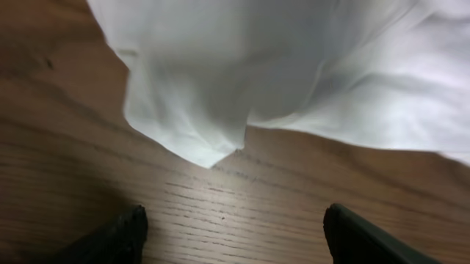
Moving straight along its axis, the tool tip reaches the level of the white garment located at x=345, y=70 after 8 cm.
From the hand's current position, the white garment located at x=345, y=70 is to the right.
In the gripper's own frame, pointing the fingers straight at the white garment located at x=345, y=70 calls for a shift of 7 cm right and 4 cm up.
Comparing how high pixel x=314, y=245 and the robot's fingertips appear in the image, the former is lower.
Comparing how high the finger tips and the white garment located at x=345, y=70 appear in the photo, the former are lower.
